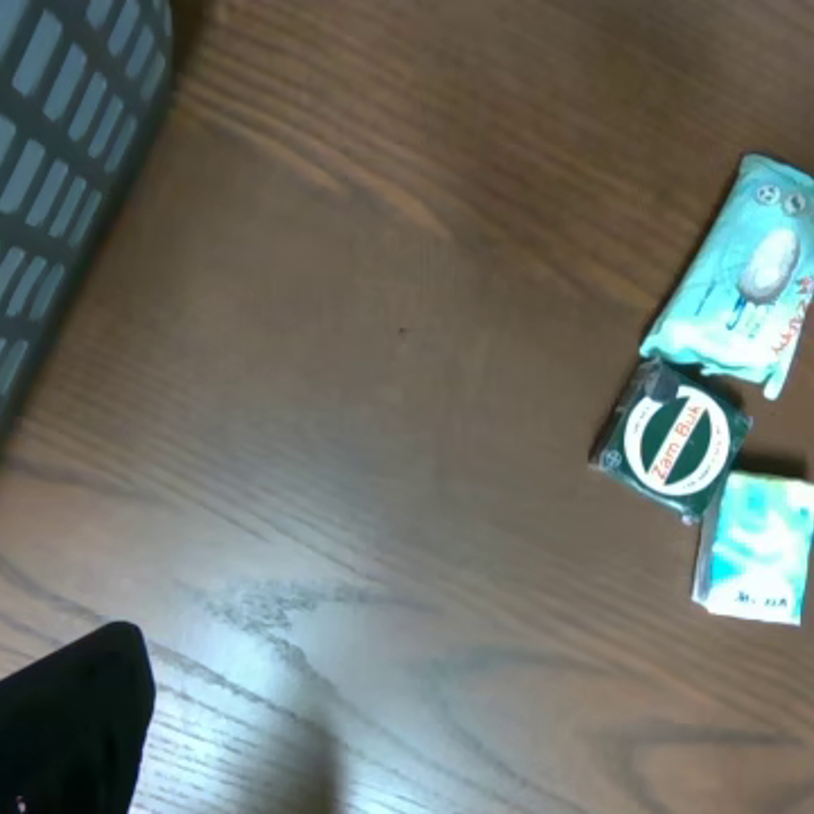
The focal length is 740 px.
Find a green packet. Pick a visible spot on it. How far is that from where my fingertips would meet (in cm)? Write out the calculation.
Where the fingertips would meet: at (492, 669), depth ~ 9.5 cm
Green packet: at (751, 573), depth ~ 37.7 cm
Forward = object depth - fingertip depth = 37.7 - 9.5 = 28.2 cm
Right of the fingertips ~ 13.1 cm
Down from the fingertips ~ 5.1 cm
Total distance = sqrt(forward**2 + right**2 + down**2) = sqrt(28.2**2 + 13.1**2 + 5.1**2) = 31.5 cm
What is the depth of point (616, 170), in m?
0.402
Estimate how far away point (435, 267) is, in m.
0.390
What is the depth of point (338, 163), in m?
0.385
